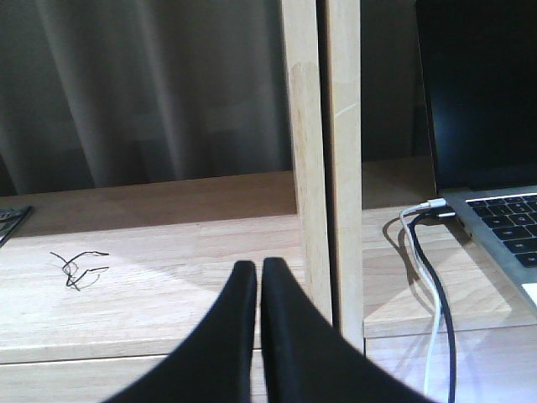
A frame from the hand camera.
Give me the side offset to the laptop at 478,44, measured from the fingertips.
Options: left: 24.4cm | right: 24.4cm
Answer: right: 24.4cm
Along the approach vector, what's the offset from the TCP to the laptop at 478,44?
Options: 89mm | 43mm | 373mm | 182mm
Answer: 373mm
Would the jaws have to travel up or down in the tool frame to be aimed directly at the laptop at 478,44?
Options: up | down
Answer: up
